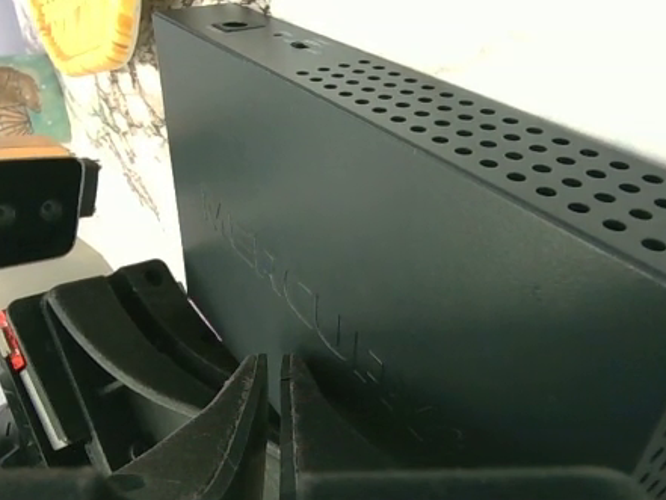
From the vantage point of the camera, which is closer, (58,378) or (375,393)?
(375,393)

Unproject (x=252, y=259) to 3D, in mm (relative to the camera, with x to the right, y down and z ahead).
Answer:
(-21, 2, 155)

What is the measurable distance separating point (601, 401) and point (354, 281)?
0.052 m

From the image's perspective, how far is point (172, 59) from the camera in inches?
6.28

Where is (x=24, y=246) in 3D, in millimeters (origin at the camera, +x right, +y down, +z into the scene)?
(-111, -1, 206)

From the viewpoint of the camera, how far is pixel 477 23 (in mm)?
106

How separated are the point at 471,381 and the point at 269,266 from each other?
69 millimetres

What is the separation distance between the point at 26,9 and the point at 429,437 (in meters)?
0.533

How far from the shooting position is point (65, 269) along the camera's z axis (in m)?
0.219

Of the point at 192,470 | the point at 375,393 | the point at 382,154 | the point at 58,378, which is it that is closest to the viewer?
the point at 192,470

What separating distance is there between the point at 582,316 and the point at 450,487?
0.045m

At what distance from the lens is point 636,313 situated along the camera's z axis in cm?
6.6

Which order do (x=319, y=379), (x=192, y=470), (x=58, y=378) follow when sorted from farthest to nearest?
(x=58, y=378)
(x=319, y=379)
(x=192, y=470)

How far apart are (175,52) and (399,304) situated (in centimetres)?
9.6

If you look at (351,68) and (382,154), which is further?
(351,68)

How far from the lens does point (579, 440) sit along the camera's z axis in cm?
7.7

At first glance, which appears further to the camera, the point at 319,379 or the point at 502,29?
the point at 319,379

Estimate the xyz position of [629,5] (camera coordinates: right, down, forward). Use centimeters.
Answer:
(4.0, -3.3, 8.3)

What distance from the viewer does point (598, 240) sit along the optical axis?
0.068 m

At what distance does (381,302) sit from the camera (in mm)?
108

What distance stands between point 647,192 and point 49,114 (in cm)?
47.7

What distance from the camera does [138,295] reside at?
0.205m

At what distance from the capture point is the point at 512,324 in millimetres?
82
